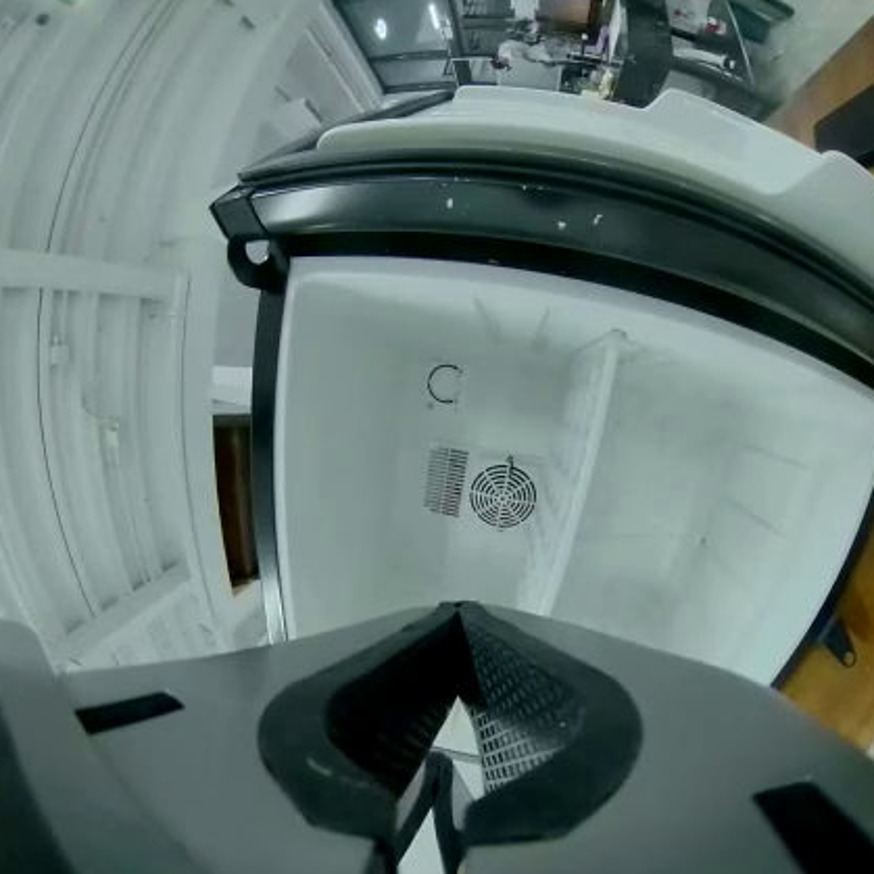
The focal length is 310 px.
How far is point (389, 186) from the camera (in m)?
0.102
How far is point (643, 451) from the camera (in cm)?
33.7
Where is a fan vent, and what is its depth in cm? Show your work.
Location: (501, 491)
Edges: (480, 472), (526, 518)
Span in pixels = sqrt((526 - 480)^2 + (518 - 472)^2) = 65 px
Physical span ≈ 8.0 cm
Distance from the camera = focal length * physical span / span in pixels = 310 * 8.0 / 65 = 38.2 cm
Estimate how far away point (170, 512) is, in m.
1.402
